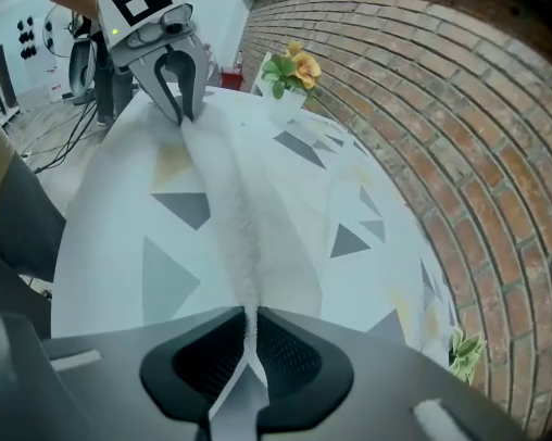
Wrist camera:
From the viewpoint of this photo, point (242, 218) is 145 millimetres away.
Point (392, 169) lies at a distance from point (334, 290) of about 430 millimetres.
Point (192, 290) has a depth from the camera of 100 millimetres.
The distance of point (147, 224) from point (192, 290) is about 66 millimetres.
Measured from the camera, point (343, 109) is 521 millimetres away.
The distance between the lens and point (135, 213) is 108 millimetres.
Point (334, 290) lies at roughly 150 millimetres from the camera.
